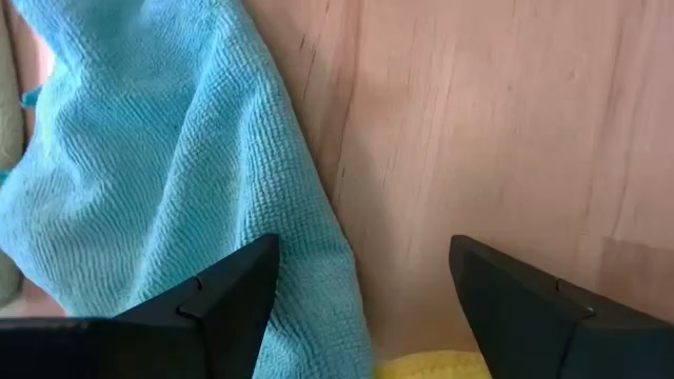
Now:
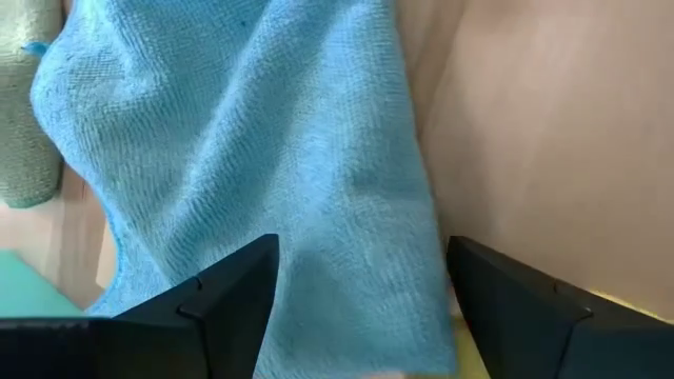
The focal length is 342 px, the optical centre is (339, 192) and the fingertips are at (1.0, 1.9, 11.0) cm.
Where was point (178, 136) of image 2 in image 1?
[127, 234]
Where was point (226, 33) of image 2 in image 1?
[160, 137]
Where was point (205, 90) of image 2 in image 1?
[147, 189]
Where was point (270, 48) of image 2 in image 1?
[192, 145]
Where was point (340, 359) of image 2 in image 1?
out of view
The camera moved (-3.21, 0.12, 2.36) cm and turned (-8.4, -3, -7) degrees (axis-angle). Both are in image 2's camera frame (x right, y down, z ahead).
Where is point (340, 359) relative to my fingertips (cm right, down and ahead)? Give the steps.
In image 1: out of view, so can't triangulate
Depth: about 10.1 cm
Right of the camera = (x - centre x) * depth / focal length = (340 - 339) * 10.1 / 342 = 0.0 cm
Down from the camera = (y - centre y) * depth / focal length = (359 - 192) * 10.1 / 342 = 4.9 cm
Offset = (right, down, depth) - fingertips = (0.0, 4.9, 10.1) - (1.0, 1.9, 11.0) = (-1.0, 3.0, -0.9) cm
Is that point where the fingertips would close? no
